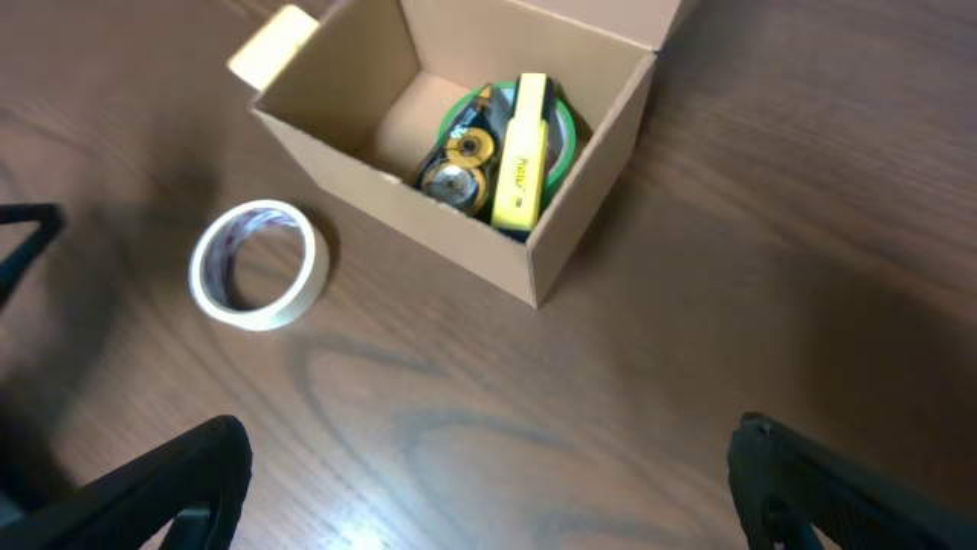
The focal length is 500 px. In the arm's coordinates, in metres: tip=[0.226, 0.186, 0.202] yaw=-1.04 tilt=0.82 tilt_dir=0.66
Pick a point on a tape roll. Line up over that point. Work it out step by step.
Tape roll: pixel (260, 214)
Spot straight below the gripper: (535, 467)
Error right in the image ≈ -0.191 m
Error up in the image ≈ 0.168 m
Image right, in the arm's axes = (cos(yaw), sin(yaw)) = (cos(-1.04), sin(-1.04)) = (0.506, -0.862)
Image up, in the arm's axes = (-sin(yaw), cos(yaw)) = (0.862, 0.506)
Move = error right * image right + error up * image up = -0.191 * (0.506, -0.862) + 0.168 * (0.862, 0.506) = (0.048, 0.250) m
Target = tip + move = (0.226, 0.186) + (0.048, 0.250) = (0.274, 0.436) m
Distance to move = sqrt(0.048^2 + 0.250^2) = 0.255 m
Lined up before the move (within 0.02 m)? 0.255 >= 0.02, so no
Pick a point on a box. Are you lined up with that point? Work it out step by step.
Box: pixel (394, 55)
Spot straight below the gripper: (535, 467)
Error right in the image ≈ -0.094 m
Error up in the image ≈ 0.285 m
Image right, in the arm's axes = (cos(yaw), sin(yaw)) = (cos(-1.04), sin(-1.04)) = (0.506, -0.862)
Image up, in the arm's axes = (-sin(yaw), cos(yaw)) = (0.862, 0.506)
Move = error right * image right + error up * image up = -0.094 * (0.506, -0.862) + 0.285 * (0.862, 0.506) = (0.198, 0.225) m
Target = tip + move = (0.226, 0.186) + (0.198, 0.225) = (0.424, 0.411) m
Distance to move = sqrt(0.198^2 + 0.225^2) = 0.300 m
Lined up (within 0.02 m)? 0.300 >= 0.02, so no
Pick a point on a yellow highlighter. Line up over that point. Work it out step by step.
Yellow highlighter: pixel (524, 150)
Spot straight below the gripper: (535, 467)
Error right in the image ≈ 0.003 m
Error up in the image ≈ 0.171 m
Image right, in the arm's axes = (cos(yaw), sin(yaw)) = (cos(-1.04), sin(-1.04)) = (0.506, -0.862)
Image up, in the arm's axes = (-sin(yaw), cos(yaw)) = (0.862, 0.506)
Move = error right * image right + error up * image up = 0.003 * (0.506, -0.862) + 0.171 * (0.862, 0.506) = (0.149, 0.084) m
Target = tip + move = (0.226, 0.186) + (0.149, 0.084) = (0.375, 0.270) m
Distance to move = sqrt(0.149^2 + 0.084^2) = 0.171 m
Lined up before the move (within 0.02 m)? 0.171 >= 0.02, so no
